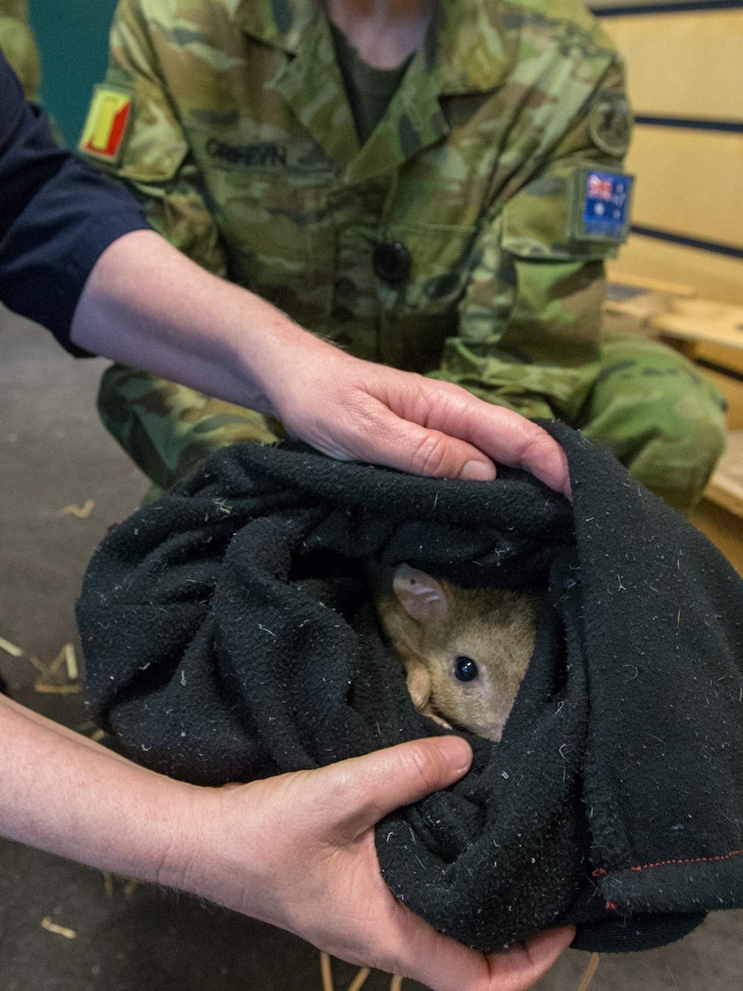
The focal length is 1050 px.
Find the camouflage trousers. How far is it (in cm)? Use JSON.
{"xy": [614, 417], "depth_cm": 99.6}
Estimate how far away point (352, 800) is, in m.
0.577
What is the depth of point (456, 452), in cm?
62.9
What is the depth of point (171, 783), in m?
0.626
